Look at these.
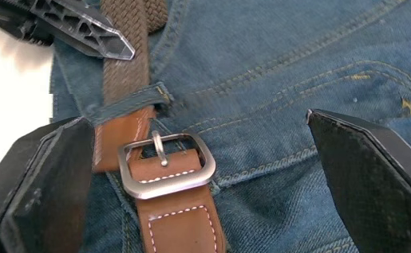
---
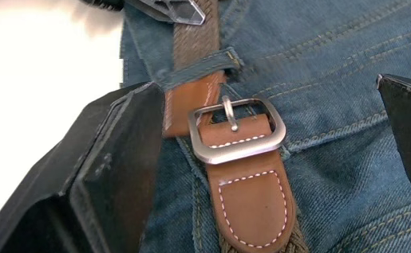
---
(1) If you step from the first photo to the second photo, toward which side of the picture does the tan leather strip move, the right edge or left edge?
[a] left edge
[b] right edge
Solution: b
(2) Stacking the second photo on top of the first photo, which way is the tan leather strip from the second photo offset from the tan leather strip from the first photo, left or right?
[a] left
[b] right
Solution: b
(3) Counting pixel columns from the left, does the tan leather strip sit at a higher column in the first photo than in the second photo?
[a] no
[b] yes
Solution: a
